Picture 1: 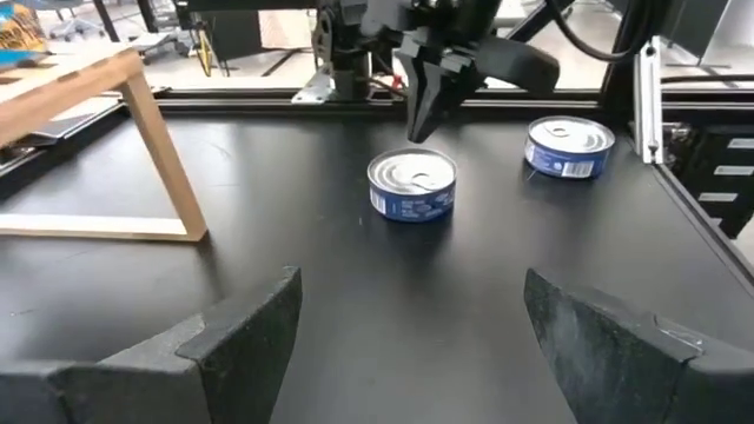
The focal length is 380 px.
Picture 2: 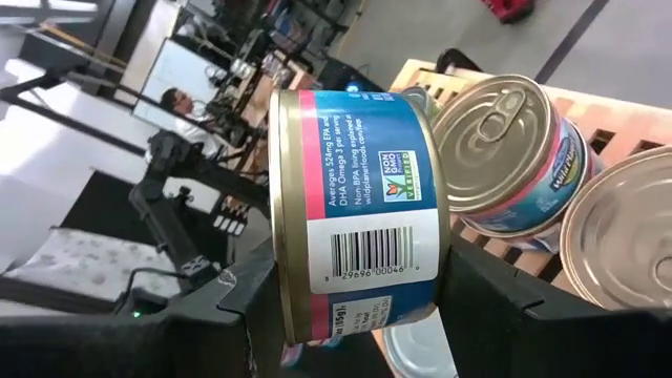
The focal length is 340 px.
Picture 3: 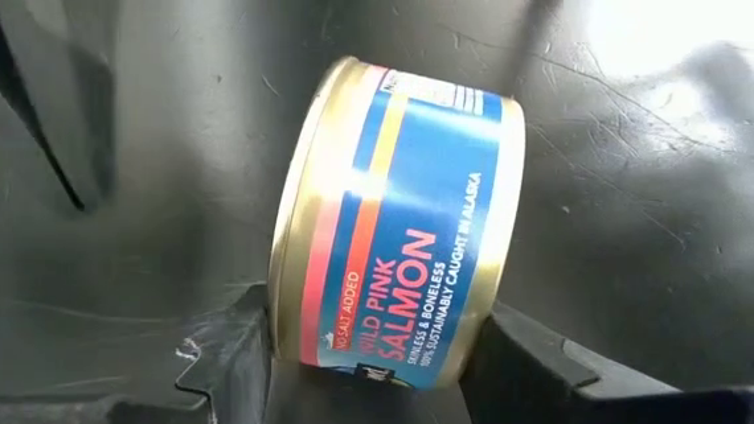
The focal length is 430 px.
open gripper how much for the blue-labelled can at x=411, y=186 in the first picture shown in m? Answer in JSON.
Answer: {"estimate_m": 0.078}
